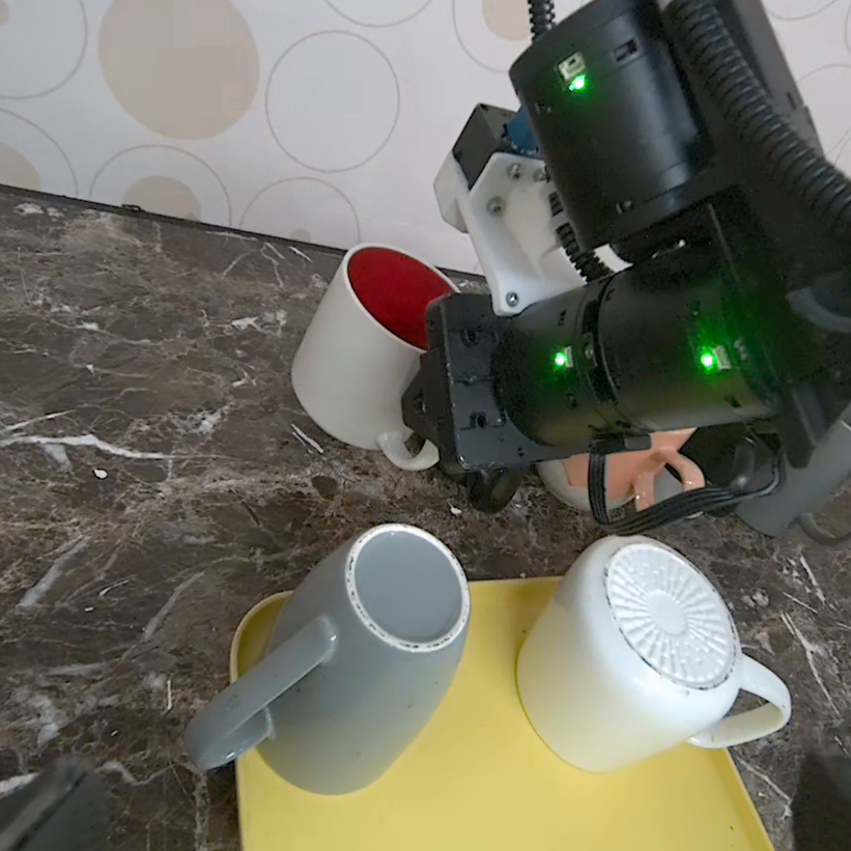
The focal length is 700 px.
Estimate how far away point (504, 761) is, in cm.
34.8
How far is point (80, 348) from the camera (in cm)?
41.2
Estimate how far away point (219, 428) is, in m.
0.414
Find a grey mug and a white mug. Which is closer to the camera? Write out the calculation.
Grey mug: at (339, 696), depth ~ 26.2 cm
White mug: at (636, 670), depth ~ 30.8 cm
Comparison: 26.2 < 30.8
Closer to the camera: grey mug
